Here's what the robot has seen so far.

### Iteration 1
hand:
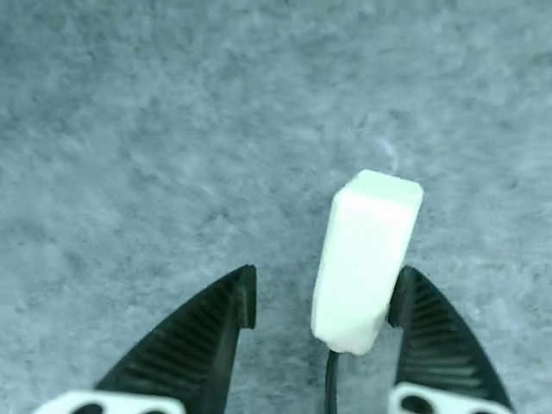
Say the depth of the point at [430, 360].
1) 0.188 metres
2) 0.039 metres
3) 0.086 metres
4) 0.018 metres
3)


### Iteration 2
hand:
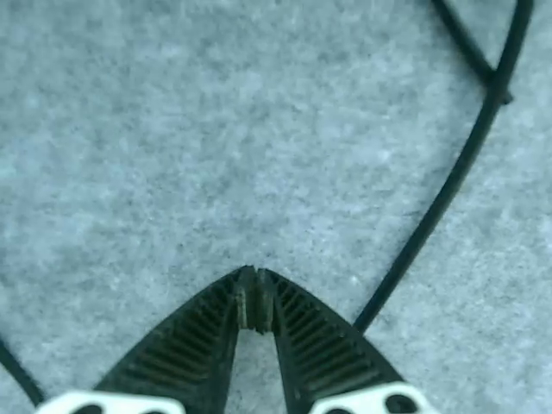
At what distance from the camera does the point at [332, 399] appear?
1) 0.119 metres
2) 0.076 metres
2)

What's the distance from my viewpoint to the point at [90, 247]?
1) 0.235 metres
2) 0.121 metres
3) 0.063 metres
2)

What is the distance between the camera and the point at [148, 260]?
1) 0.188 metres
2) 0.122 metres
2)

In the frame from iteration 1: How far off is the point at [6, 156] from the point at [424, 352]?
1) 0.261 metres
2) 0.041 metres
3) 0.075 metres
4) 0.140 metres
4)

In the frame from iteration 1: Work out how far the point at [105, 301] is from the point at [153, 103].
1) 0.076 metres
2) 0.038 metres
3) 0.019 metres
1)

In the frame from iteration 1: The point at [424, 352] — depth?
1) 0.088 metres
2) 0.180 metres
1)

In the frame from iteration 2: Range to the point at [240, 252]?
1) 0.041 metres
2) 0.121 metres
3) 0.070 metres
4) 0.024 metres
2)

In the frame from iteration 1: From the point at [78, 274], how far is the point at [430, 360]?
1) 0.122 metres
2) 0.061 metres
1)

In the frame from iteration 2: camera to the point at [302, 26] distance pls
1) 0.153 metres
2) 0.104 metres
2)

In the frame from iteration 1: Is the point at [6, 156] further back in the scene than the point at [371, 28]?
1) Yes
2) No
1)

